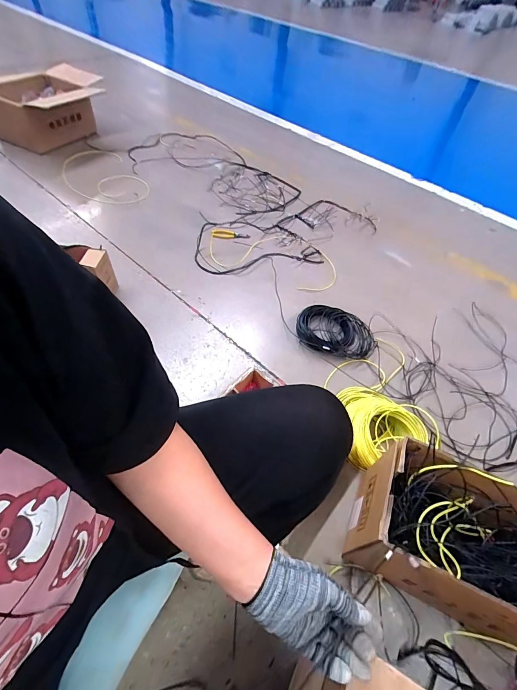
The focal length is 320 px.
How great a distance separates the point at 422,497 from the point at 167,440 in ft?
1.805

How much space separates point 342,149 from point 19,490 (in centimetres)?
230.7

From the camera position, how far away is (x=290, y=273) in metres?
1.305

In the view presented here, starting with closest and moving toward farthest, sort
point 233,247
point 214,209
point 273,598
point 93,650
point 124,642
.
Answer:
point 273,598
point 93,650
point 124,642
point 233,247
point 214,209

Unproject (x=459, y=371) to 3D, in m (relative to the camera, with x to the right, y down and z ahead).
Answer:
(0.671, 0.088, 1.075)

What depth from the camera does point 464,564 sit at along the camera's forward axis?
2.058 feet

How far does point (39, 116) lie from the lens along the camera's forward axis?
1.605m

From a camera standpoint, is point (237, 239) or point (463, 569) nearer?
point (463, 569)

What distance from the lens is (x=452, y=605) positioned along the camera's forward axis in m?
0.615

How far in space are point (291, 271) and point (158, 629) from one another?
3.736 feet

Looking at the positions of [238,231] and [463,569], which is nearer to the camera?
[463,569]

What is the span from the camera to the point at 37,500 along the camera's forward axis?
0.186 m

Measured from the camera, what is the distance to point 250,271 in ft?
4.251

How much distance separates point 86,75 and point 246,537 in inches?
94.32

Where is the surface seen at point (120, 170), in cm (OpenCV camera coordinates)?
(-70.0, -88.5, 163.6)

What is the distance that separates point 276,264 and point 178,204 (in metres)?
0.604

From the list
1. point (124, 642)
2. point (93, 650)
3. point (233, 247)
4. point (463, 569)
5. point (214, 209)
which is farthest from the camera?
point (214, 209)

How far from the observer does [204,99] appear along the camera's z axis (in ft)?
7.306

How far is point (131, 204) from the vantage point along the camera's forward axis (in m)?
1.530

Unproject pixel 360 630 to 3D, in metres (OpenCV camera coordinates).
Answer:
(0.114, 0.318, 0.359)

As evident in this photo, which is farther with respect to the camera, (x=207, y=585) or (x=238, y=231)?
(x=238, y=231)

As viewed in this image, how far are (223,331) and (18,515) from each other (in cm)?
91.9

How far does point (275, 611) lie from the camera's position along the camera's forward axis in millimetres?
329
